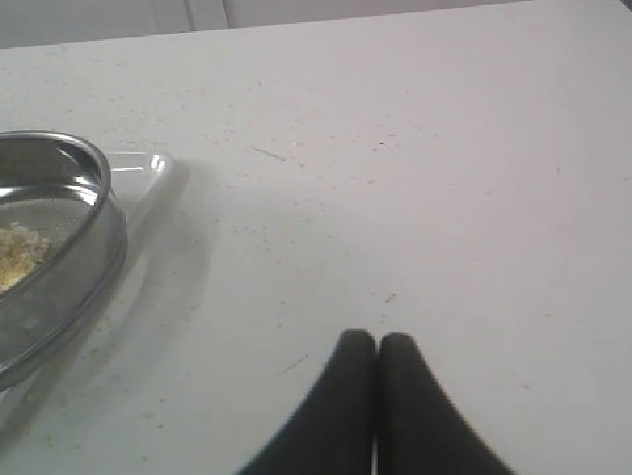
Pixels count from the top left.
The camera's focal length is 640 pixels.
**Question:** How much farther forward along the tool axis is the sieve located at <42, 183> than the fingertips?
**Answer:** 329 mm

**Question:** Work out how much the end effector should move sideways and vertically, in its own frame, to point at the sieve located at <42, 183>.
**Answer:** 227 mm to the left / 69 mm down

